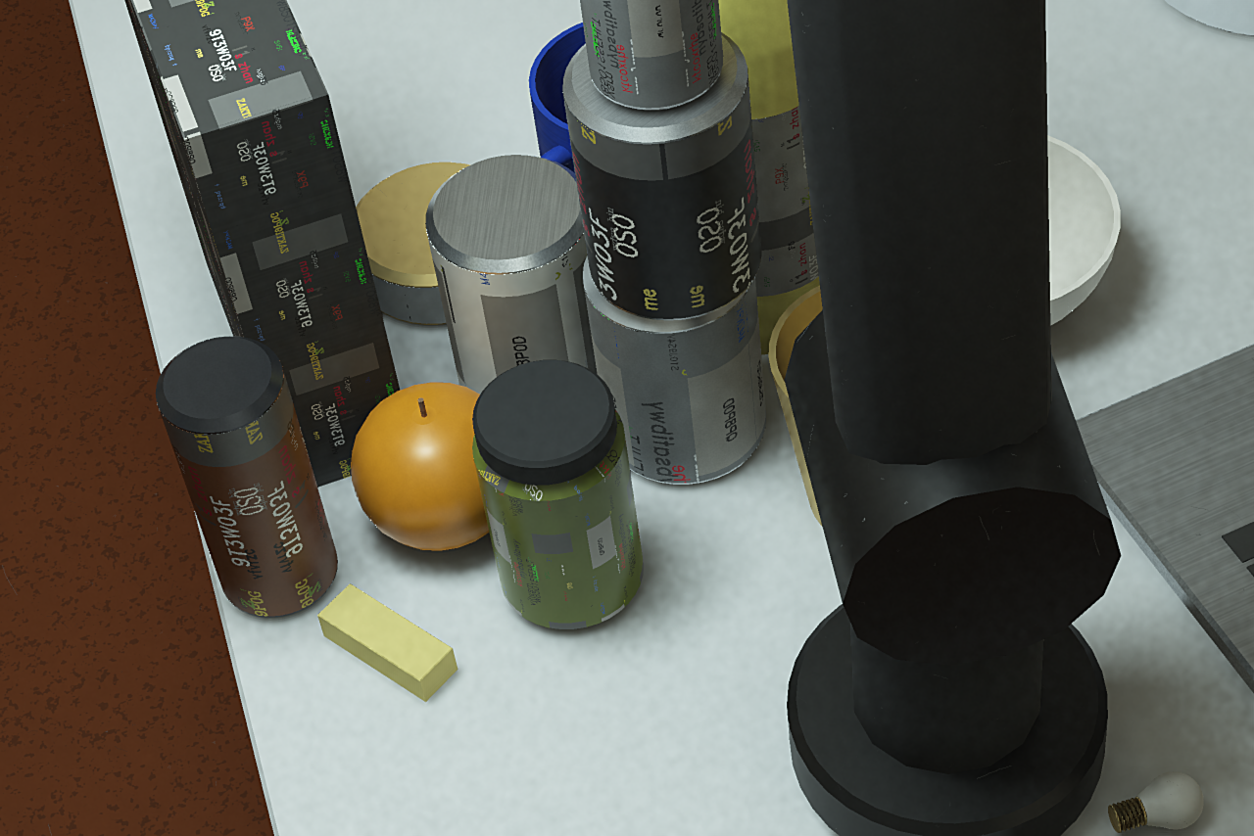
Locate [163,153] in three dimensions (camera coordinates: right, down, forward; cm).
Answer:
(-24.3, -13.9, 134.1)

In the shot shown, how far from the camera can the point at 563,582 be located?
3.551 feet

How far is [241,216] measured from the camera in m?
1.048

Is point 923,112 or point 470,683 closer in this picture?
point 923,112

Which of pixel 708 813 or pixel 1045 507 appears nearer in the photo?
pixel 1045 507

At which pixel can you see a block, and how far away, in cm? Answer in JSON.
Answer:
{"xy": [388, 642], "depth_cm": 109.9}

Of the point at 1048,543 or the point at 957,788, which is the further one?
the point at 957,788

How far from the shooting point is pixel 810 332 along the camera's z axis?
933 millimetres

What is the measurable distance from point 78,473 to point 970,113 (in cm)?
152.2

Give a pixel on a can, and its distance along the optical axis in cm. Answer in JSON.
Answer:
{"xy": [248, 474], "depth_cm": 105.7}

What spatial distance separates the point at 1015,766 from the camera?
1008mm

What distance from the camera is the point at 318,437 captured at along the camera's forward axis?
3.796 feet

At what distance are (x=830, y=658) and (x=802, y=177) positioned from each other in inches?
8.67

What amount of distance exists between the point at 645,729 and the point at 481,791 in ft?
0.240

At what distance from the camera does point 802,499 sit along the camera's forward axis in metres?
1.150

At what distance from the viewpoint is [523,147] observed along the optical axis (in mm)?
1318

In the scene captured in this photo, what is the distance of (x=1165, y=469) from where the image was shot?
1127 millimetres

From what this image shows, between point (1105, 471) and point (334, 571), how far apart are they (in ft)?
1.128

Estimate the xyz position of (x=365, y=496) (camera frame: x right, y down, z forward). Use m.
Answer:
(-0.114, 0.034, 1.118)
